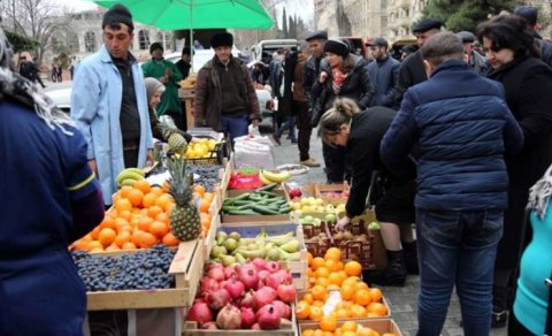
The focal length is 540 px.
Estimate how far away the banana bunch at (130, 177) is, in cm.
408.6
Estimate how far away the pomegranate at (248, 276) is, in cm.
331.2
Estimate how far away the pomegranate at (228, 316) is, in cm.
293.8
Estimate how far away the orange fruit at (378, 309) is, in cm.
361.6
